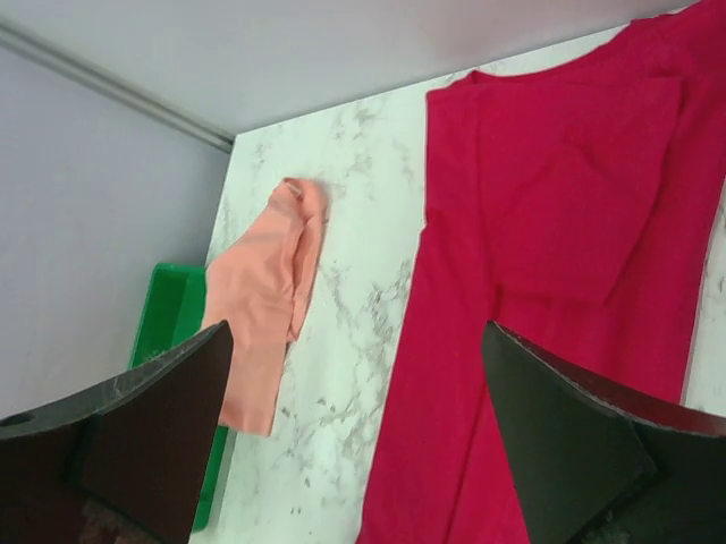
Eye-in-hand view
What's the z-distance of pixel (233, 228) from the camera?
The camera sees pixel (233, 228) at a depth of 0.734 meters.
How far does pixel (313, 139) lie from the point of view of this shot?
From the viewpoint of this photo, pixel (313, 139) is 0.640 meters away.
What's the depth of pixel (611, 289) in this frame?
Pixel (611, 289) sits 0.335 meters from the camera.
Tell me how far into the scene pixel (457, 405) sits, measured from the camera.
The distance from the camera to pixel (457, 405) comes out to 0.399 meters.
please estimate depth for pixel (307, 473)
The distance from the camera to pixel (307, 473) comes out to 0.508 meters.
what is distance of pixel (660, 57) to the camera
Relative to the camera, pixel (660, 57) sits at a depth of 0.345 meters.
Could you estimate how far pixel (34, 290) is from the camera?
The camera sees pixel (34, 290) at a depth of 0.647 meters.
Based on this photo, what's the distance between pixel (611, 289) and pixel (660, 57)?
distance from pixel (611, 289) to pixel (660, 57) is roughly 0.188 meters
